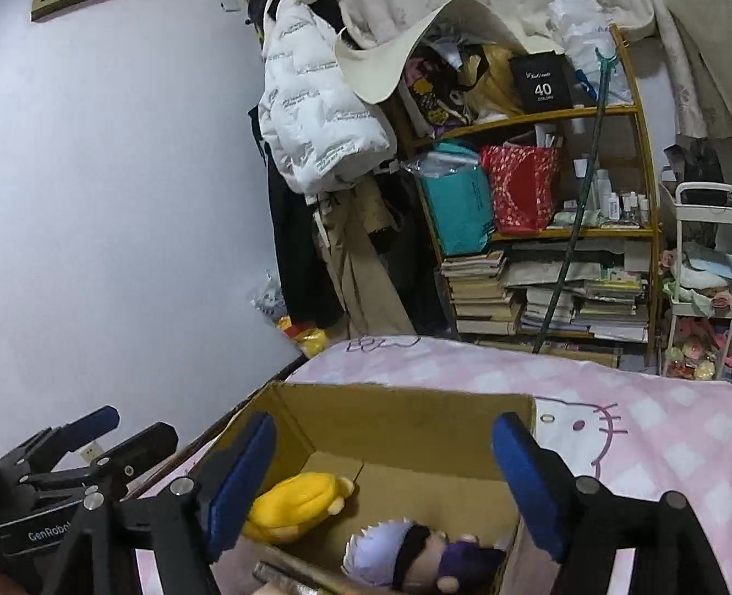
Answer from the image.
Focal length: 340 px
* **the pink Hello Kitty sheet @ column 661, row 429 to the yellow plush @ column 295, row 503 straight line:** 35.3cm.
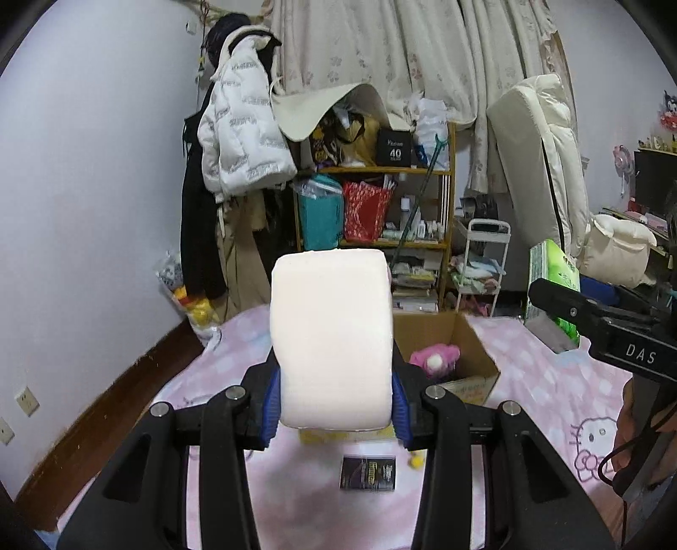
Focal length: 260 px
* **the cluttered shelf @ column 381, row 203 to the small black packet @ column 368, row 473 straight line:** 100.0cm.
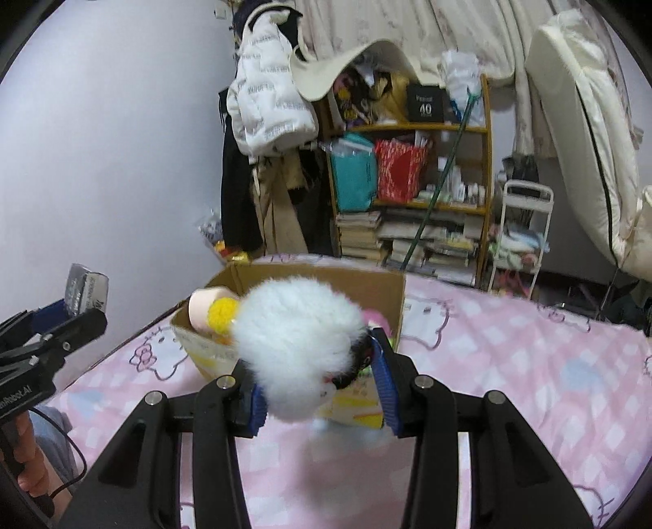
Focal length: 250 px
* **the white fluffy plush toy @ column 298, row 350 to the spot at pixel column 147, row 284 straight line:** 125.5cm.
